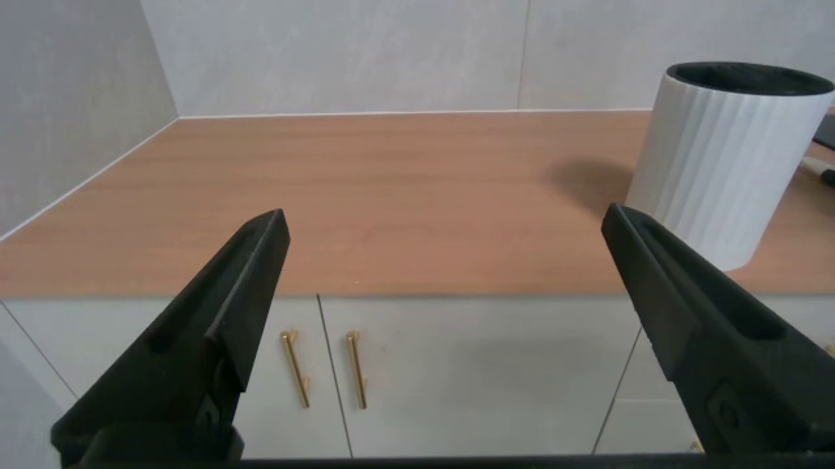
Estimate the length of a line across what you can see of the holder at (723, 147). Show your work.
Real span ≈ 14.6 cm
Edges: (653, 111), (788, 181)
Span in the image = √((788 - 653)² + (181 - 111)²) = 152 px
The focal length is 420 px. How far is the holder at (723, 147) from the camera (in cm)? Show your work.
Depth = focal length × real span / span in the image = 420 × 14.6 / 152 = 40.3 cm
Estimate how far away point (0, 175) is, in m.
0.561
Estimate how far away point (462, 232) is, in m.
0.541
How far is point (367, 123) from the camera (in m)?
0.897
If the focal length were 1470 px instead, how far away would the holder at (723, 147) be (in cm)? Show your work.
Depth = focal length × real span / span in the image = 1470 × 14.6 / 152 = 141.2 cm
